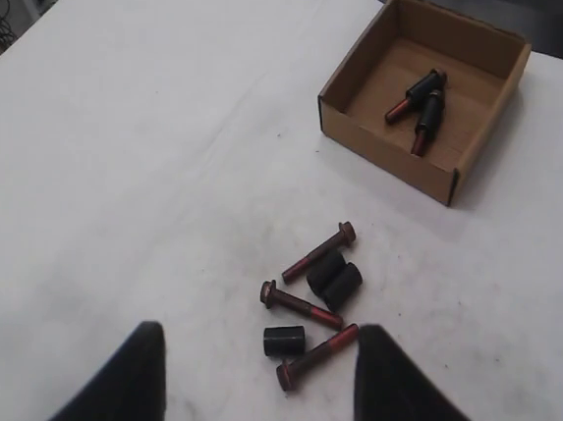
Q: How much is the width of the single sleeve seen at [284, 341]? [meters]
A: The width across the single sleeve seen at [284, 341] works out to 0.021 m.
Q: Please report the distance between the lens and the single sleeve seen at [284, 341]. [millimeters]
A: The single sleeve seen at [284, 341] lies at roughly 374 mm from the camera.
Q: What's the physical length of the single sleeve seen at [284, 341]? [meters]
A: A ruler laid along the single sleeve seen at [284, 341] would read about 0.031 m.
